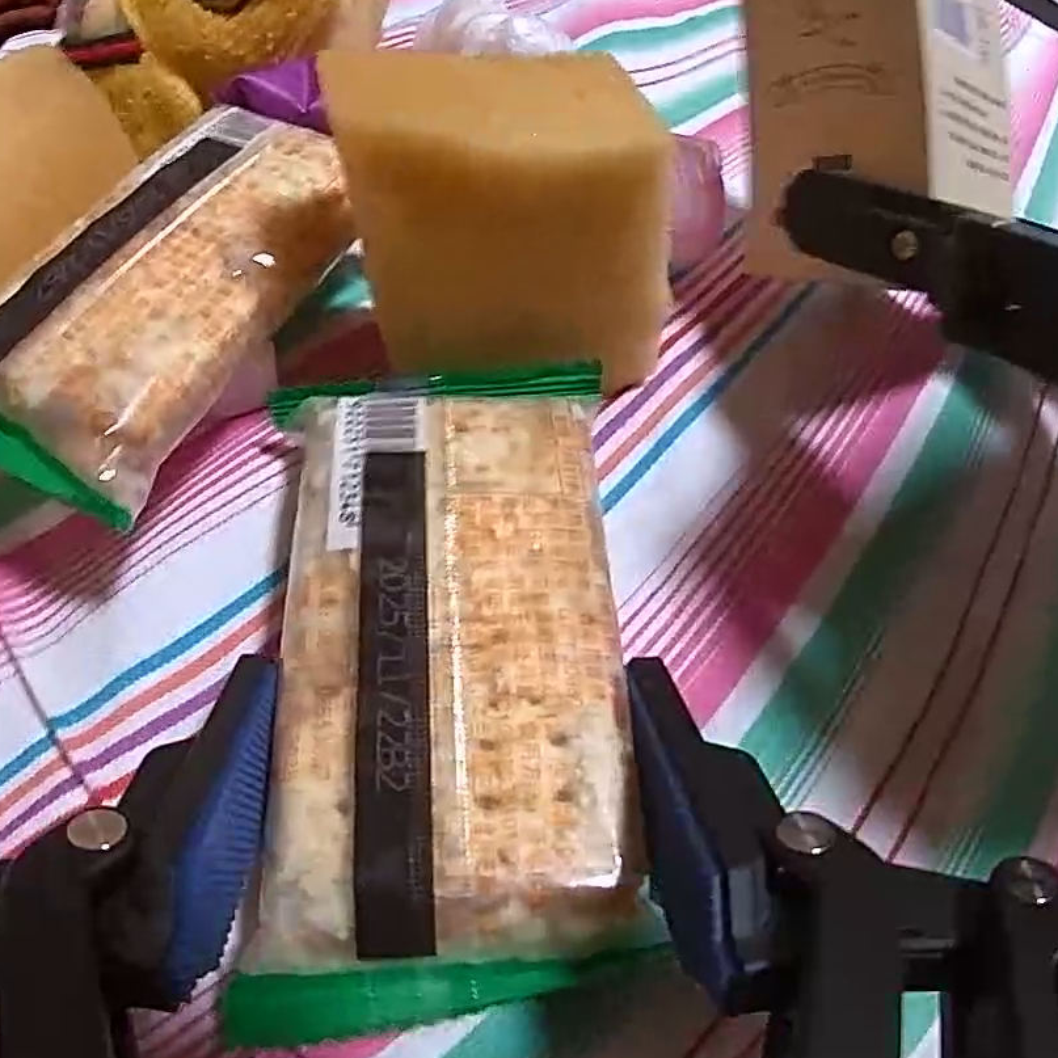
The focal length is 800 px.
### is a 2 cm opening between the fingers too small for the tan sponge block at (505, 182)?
yes

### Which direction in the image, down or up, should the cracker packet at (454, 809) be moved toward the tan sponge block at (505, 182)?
up

